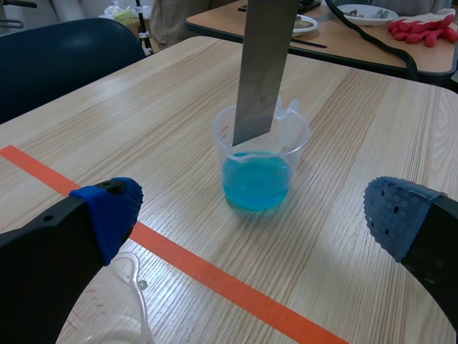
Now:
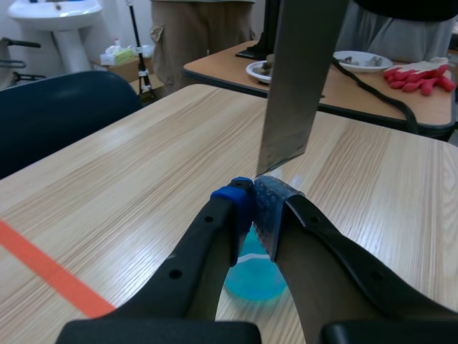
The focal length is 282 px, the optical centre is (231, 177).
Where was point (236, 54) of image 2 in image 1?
[239, 8]
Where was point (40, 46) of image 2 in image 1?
[36, 6]
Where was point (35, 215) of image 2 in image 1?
[51, 146]
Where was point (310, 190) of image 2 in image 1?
[309, 127]
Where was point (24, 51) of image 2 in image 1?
[20, 11]
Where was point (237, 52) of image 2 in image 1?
[240, 6]
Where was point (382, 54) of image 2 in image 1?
[388, 7]
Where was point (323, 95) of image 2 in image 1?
[325, 46]
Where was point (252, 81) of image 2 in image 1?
hidden
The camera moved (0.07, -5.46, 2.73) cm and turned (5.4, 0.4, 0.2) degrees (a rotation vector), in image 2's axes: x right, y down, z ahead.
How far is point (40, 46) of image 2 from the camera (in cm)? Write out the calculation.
Same point in image 1: (36, 6)
Lens distortion: small
Corrected for the turn = (36, 6) rotated by (-5.4, -0.4, -0.2) degrees = (42, 40)
Parallax in y = 40 - 46 = -6 px, too small to triangulate
Depth by eye ≈ 204.0 cm
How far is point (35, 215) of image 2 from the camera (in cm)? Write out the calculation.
Same point in image 1: (51, 146)
Lens distortion: small
Corrected for the turn = (51, 146) rotated by (-5.4, -0.4, -0.2) degrees = (49, 173)
Parallax in y = 173 - 215 = -42 px
Pixels from centre = 173 - 177 = -4 px
Depth = (focal length * move down - pixels from centre * move ahead) / parallax = (282 * (-5.46) - (-4) * 2.73) / (-42) = (-1539.72 - (-10.92)) / (-42) = -1528.8 / (-42) = 36.4 cm
